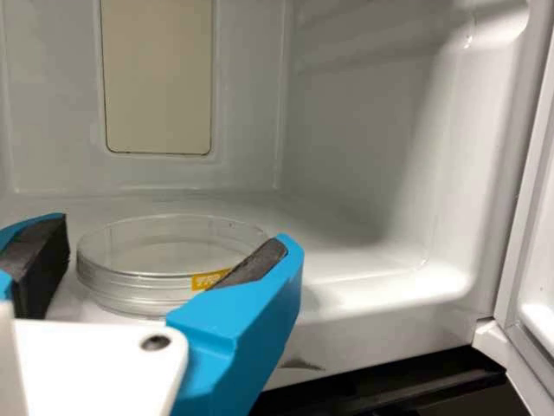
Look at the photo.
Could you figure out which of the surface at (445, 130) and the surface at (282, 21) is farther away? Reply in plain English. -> The surface at (282, 21) is farther.
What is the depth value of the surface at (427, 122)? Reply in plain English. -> Roughly 0.193 metres.
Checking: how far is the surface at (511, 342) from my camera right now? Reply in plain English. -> Estimated at 0.163 metres.
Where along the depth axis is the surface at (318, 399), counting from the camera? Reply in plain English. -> Maybe 0.164 metres.
